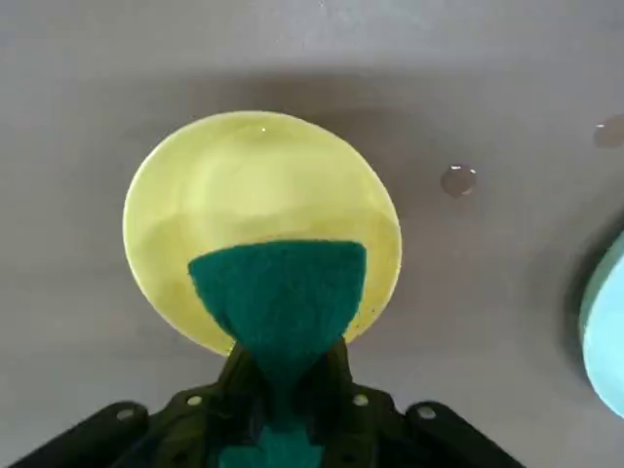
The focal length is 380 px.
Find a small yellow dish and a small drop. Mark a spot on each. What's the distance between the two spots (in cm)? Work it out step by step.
Small yellow dish: at (232, 179), depth ≈ 18.7 cm
Small drop: at (458, 180), depth ≈ 19.0 cm
Difference in the image plane ≈ 11.3 cm
Depth difference = 19.0 - 18.7 = 0.3 cm
Straight-line distance = sqrt(difference in the image plane^2 + depth difference^2) = sqrt(11.3^2 + 0.3^2) = 11.3 cm
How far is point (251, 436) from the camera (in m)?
0.104
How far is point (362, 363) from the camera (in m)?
0.241
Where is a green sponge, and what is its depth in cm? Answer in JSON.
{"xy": [285, 296], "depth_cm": 12.9}
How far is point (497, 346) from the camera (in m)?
0.230
